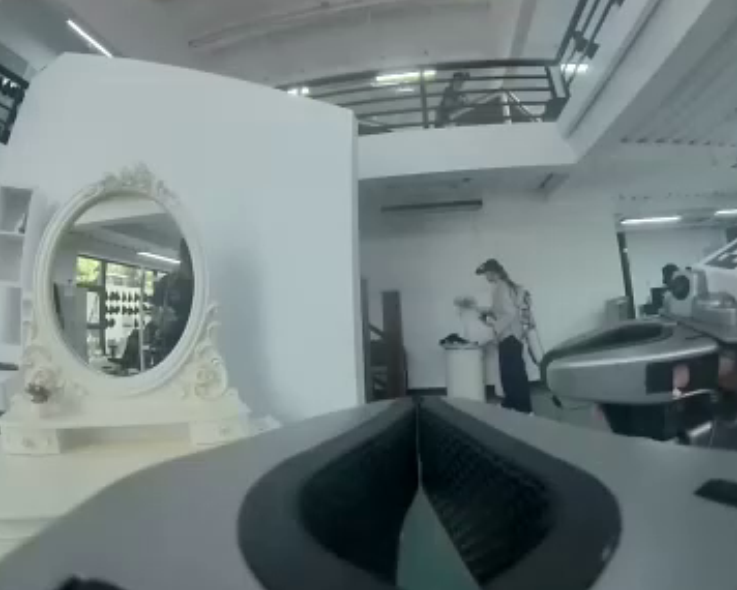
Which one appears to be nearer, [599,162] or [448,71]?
[599,162]

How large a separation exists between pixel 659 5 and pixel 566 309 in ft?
11.60

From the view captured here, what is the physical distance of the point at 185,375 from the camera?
3.250 ft

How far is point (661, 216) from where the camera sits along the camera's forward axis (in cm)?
348.9

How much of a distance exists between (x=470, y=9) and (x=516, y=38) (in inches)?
46.43

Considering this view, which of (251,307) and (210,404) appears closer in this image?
(210,404)

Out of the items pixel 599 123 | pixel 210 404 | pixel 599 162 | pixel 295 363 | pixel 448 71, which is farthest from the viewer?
pixel 448 71

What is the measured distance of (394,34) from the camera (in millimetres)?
4469

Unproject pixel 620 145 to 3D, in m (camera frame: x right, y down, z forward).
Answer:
(2.745, -1.576, 2.514)

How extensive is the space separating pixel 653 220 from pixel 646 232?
0.717 ft

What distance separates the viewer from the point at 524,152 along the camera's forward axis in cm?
270.0

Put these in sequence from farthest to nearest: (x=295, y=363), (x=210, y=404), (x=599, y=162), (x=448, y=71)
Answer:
(x=448, y=71) → (x=599, y=162) → (x=295, y=363) → (x=210, y=404)

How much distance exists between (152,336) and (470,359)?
286.0cm

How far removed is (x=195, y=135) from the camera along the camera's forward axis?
140.8cm

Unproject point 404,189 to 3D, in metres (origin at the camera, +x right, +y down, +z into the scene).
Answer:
(0.434, -1.302, 3.677)

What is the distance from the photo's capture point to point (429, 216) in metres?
4.01

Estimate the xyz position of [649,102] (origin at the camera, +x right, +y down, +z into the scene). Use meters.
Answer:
(1.909, -1.275, 1.372)

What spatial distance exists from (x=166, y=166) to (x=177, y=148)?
11.2 centimetres

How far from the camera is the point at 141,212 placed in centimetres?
96.8

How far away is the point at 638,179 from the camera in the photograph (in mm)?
3384

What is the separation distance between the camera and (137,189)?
90.9 centimetres

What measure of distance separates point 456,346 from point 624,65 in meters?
2.90

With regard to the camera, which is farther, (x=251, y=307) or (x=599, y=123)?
(x=599, y=123)
